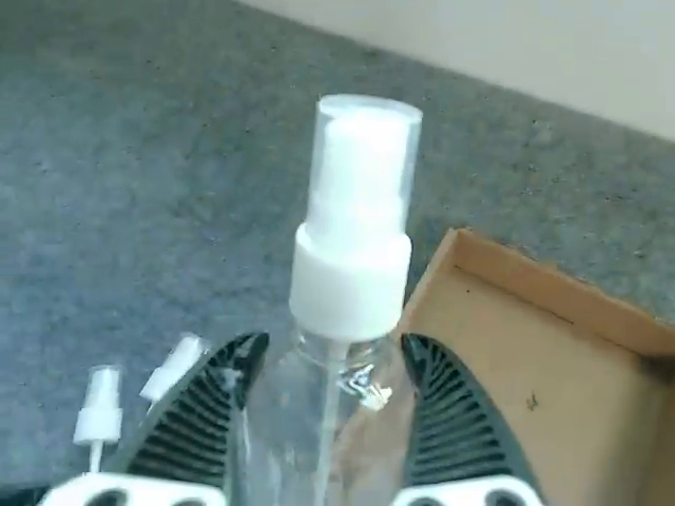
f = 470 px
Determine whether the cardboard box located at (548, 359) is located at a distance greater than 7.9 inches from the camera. Yes.
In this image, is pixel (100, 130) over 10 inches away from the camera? Yes.
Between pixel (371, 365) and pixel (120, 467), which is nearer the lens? Pixel (120, 467).
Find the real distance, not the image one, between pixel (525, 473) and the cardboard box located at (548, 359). Approx. 9 inches.
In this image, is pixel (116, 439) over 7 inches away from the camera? Yes.
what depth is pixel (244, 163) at Approx. 14 inches.
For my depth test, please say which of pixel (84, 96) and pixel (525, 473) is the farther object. Pixel (84, 96).
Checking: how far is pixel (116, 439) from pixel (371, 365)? Approx. 9 inches.
